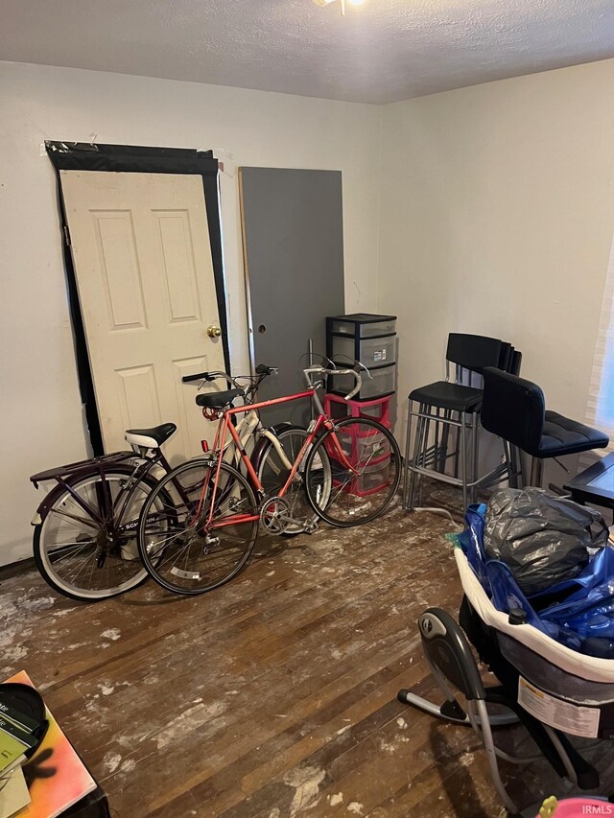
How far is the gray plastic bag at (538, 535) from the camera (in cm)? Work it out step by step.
Opposite edges: (483, 541), (608, 541)
Actual size ≈ 31.5 cm
Size in pixels = 608 − 483 = 125 px
Focal length ≈ 540 px
Depth = focal length × actual size ÷ size in pixels = 540 × 31.5 ÷ 125 = 136.1 cm
